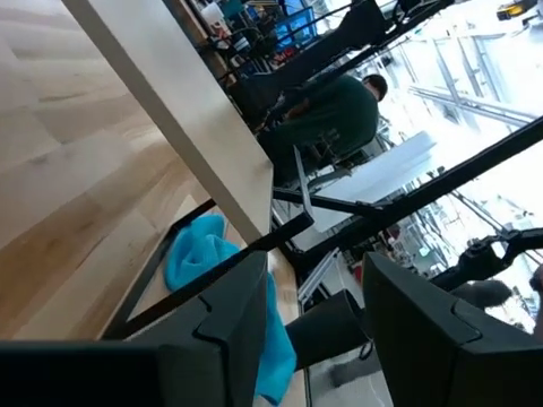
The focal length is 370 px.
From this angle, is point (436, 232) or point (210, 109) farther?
point (436, 232)

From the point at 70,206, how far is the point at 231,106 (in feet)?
0.58

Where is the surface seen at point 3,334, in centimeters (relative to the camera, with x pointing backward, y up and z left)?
(-20.8, -7.3, 14.9)

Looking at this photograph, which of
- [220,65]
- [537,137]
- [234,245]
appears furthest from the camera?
[220,65]

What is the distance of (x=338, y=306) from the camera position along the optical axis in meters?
0.46

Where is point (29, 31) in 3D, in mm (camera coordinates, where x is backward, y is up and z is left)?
(-390, 179, 251)

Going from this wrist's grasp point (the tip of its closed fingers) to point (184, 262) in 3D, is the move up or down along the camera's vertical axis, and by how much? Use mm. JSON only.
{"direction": "down", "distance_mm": 43}

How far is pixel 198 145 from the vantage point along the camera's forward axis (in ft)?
0.73

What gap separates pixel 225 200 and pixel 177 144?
0.145 feet

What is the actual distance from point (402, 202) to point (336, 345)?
0.41m

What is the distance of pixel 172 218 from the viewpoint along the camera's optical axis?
0.45 meters

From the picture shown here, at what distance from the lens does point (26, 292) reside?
23.3 centimetres

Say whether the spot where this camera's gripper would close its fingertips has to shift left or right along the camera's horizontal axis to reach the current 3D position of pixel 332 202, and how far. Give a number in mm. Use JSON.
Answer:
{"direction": "right", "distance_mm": 115}

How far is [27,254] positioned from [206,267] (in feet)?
0.58

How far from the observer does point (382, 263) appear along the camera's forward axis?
9.3 cm

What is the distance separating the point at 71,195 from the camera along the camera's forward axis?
0.32 m

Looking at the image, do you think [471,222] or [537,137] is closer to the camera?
[537,137]

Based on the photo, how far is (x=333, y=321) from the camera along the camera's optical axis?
18.16 inches

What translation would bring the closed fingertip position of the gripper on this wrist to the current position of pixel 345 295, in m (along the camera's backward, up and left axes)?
(-0.365, -0.100, -0.082)

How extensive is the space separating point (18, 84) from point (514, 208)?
4.51 meters

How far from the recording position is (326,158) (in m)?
1.82

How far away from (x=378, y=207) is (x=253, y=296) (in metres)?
0.75

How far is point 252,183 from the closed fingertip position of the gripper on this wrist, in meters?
0.18

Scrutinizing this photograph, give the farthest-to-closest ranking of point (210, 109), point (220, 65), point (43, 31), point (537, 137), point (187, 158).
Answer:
1. point (220, 65)
2. point (537, 137)
3. point (43, 31)
4. point (210, 109)
5. point (187, 158)

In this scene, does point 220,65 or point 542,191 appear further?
point 542,191

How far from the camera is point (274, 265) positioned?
2.381 ft

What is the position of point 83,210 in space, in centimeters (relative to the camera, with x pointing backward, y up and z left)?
(-31.8, -0.6, 16.0)
